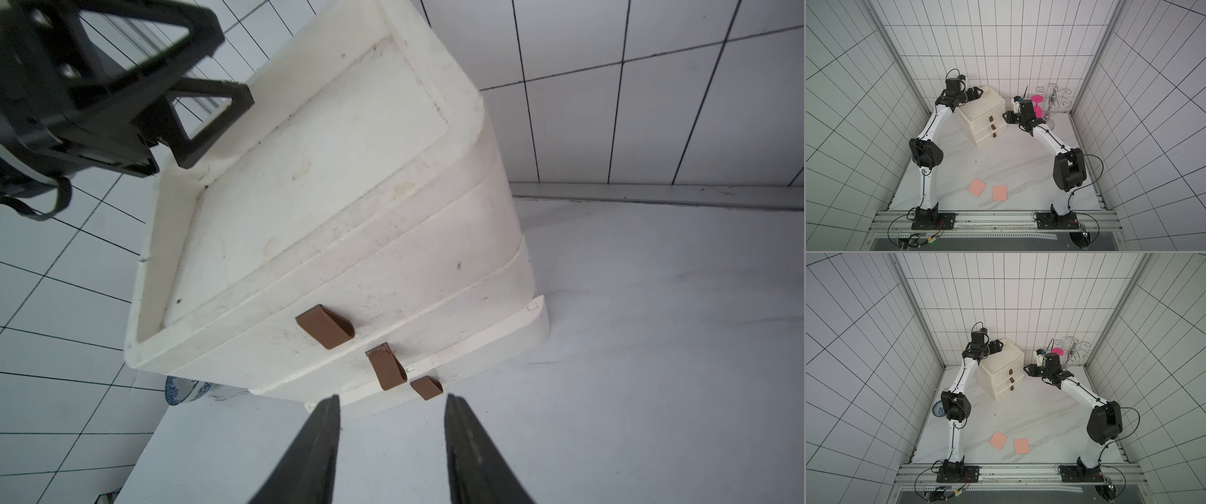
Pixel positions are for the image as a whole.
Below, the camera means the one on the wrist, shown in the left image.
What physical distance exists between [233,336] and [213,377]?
0.215 feet

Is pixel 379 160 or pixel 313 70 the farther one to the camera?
pixel 313 70

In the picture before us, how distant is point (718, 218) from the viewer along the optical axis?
0.27m

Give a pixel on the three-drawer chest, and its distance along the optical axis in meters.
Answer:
(390,270), 0.161 meters

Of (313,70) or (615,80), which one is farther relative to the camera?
(615,80)

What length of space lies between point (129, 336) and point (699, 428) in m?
0.43

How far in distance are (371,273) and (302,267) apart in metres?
0.04

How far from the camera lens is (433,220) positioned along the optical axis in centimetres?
14.0

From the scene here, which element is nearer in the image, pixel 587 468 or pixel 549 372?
pixel 587 468

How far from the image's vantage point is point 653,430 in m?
0.23

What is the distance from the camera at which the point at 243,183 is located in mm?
250

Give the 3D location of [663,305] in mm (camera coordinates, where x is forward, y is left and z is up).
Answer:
(257, -251, -45)

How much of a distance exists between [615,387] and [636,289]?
3.57 inches

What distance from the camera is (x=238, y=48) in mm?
426

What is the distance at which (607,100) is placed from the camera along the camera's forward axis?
0.29 m

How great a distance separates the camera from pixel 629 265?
28.6 cm

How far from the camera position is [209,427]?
485 mm

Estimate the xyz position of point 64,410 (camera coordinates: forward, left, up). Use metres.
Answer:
(0.500, 0.583, -0.264)
